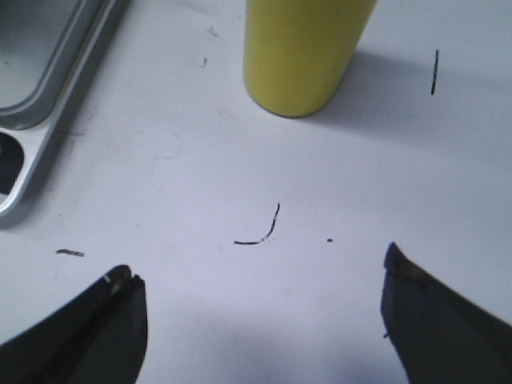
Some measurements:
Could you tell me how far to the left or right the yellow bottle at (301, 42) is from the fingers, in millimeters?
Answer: right 18
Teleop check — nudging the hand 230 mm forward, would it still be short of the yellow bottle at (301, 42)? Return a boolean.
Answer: False
